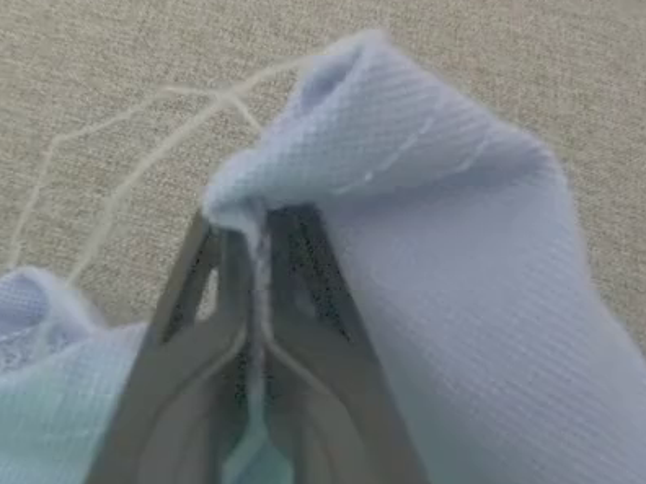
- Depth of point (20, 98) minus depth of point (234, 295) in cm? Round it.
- about 9cm
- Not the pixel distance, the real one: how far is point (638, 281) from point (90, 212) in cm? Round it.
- about 12cm
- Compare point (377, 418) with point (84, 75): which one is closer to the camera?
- point (377, 418)
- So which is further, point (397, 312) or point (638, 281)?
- point (638, 281)
